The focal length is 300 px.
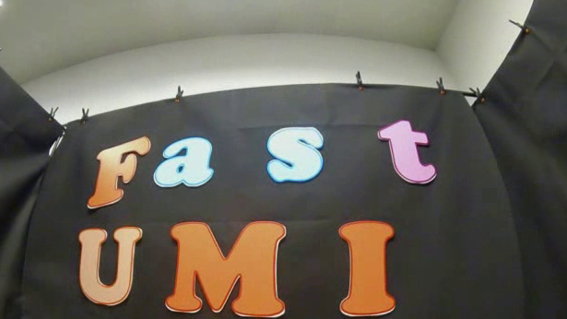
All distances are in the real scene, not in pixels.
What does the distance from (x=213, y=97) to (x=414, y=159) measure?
859 millimetres

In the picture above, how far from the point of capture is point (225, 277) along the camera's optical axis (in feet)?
2.43

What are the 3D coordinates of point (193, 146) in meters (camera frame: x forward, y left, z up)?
(1.086, 0.327, 0.067)

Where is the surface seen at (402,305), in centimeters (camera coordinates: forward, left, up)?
(65.7, -32.2, -41.4)

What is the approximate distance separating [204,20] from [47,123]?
1.53 m

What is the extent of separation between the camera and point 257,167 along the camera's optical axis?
0.97 meters

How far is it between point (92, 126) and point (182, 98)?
0.54 meters

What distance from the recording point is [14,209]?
3.130ft

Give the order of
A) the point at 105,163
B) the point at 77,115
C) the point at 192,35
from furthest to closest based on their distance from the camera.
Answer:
the point at 192,35 → the point at 77,115 → the point at 105,163

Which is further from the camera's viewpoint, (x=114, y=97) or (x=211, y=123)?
(x=114, y=97)

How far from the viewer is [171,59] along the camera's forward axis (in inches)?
87.10

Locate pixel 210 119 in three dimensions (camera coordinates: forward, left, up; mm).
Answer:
(1181, 283, 193)

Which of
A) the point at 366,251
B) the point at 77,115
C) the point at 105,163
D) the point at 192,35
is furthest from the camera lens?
the point at 192,35

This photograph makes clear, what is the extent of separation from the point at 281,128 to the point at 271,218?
404mm

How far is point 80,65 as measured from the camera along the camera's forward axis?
97.79 inches

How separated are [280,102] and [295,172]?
401 millimetres

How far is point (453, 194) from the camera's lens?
856 millimetres

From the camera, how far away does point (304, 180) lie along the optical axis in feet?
3.02

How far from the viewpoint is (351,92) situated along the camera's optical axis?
47.44 inches

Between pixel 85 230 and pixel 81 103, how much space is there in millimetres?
1618

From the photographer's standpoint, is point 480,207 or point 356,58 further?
point 356,58

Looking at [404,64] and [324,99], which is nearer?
[324,99]

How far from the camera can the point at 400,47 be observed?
2.25 metres
